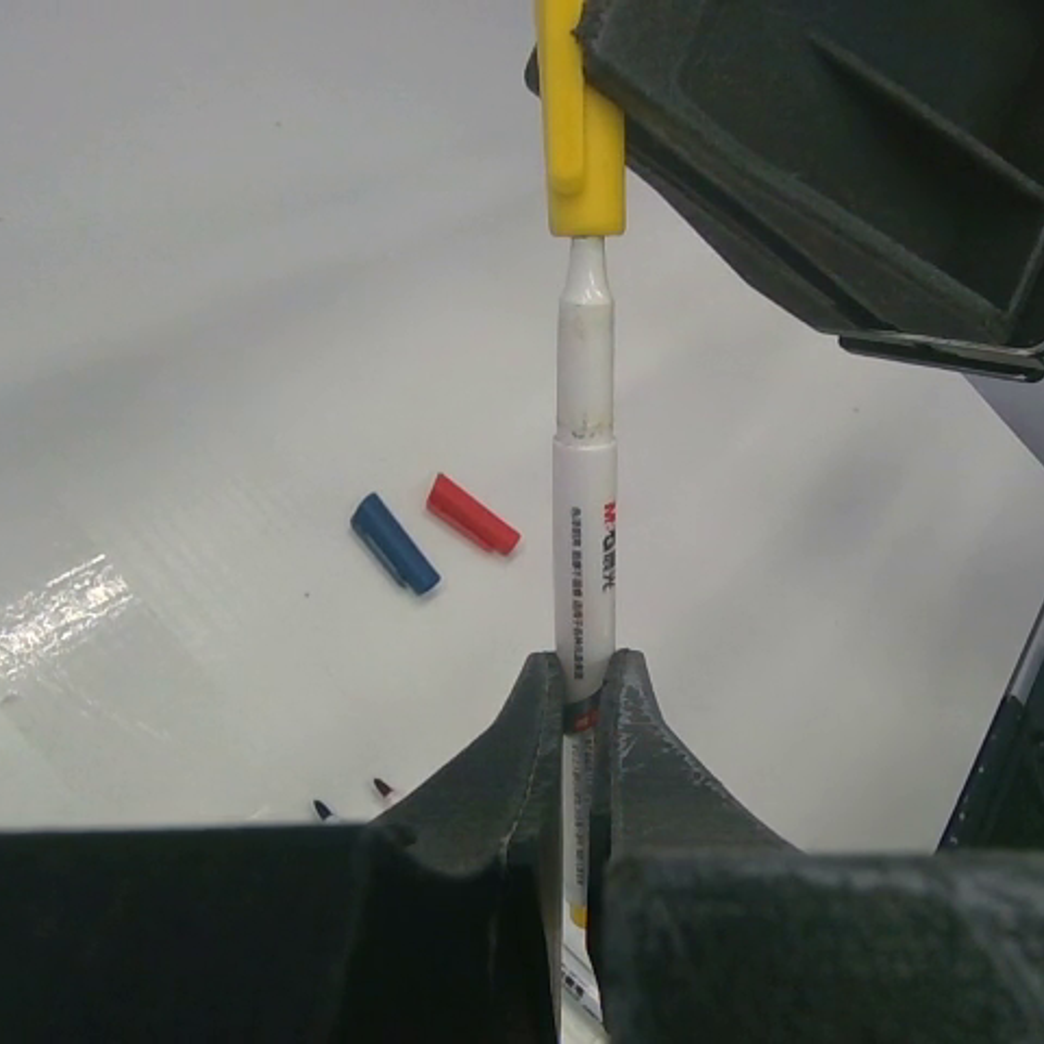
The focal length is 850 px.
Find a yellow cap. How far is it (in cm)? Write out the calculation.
Position in the image: (586, 131)
Endpoints: (544, 120), (620, 114)
Size in pixels = √((620 − 544)² + (120 − 114)²) = 76 px
Actual size ≈ 1.0 cm
Distance = focal length × actual size ÷ size in pixels = 850 × 1.0 ÷ 76 = 11.2 cm
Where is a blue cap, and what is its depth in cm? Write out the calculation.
Position in the image: (377, 527)
Endpoints: (359, 505), (427, 590)
Size in pixels = √((427 − 359)² + (590 − 505)²) = 109 px
Actual size ≈ 4.0 cm
Distance = focal length × actual size ÷ size in pixels = 850 × 4.0 ÷ 109 = 31.2 cm
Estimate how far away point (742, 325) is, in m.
0.501
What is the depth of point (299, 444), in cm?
32.1
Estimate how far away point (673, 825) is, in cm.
7.7
